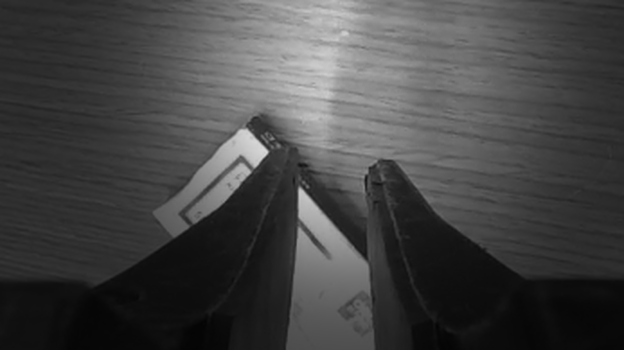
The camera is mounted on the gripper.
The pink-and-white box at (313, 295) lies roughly 5 cm from the fingertips.
